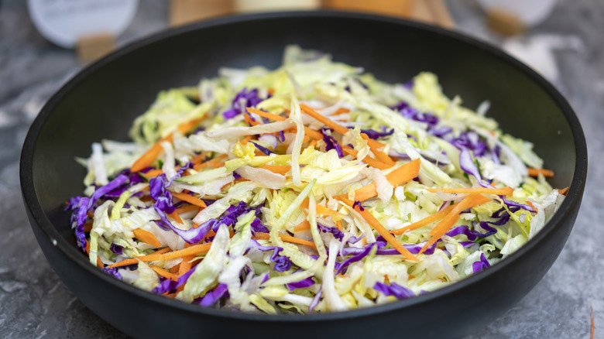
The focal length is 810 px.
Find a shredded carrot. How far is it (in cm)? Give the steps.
Position in the image: (166, 255)
Edges: (107, 266), (211, 245)
Span in the image = sqrt((211 - 107)**2 + (266 - 245)**2) = 106 px
Actual span ~ 5.0 cm
Distance from the camera = focal length * actual span / span in the image = 810 * 5.0 / 106 = 38.2 cm
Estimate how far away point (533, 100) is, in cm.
46.9
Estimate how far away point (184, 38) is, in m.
0.526
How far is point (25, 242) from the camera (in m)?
0.470
